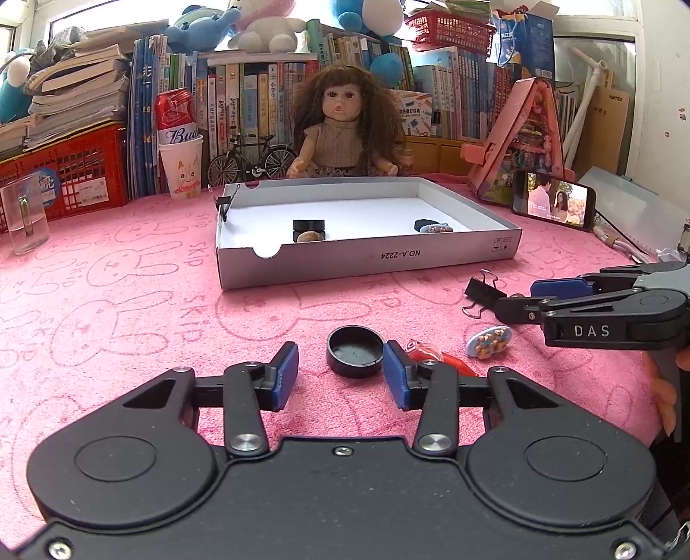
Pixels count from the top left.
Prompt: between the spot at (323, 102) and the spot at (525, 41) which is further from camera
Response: The spot at (525, 41).

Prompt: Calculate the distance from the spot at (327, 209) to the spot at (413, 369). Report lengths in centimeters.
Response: ~34.2cm.

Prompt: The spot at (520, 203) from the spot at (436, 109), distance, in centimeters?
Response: ~29.8cm.

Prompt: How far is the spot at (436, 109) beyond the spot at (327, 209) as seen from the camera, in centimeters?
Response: ~19.9cm.

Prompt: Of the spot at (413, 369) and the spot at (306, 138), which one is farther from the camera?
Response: The spot at (306, 138).

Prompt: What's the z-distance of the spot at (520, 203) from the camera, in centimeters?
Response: ~48.0cm.

